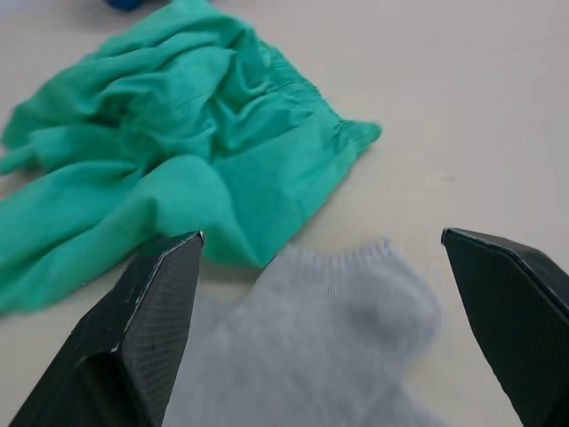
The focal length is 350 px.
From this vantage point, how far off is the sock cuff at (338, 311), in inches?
Roughly 6.6 inches.
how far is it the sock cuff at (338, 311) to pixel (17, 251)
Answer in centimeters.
It comes to 19.7 centimeters.
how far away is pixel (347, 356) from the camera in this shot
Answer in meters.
0.155 meters from the camera.
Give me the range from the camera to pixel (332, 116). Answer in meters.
0.258 meters or so.
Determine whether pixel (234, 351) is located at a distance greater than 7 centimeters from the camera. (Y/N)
Y.
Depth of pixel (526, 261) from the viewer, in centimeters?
Looks like 6.8 centimeters.
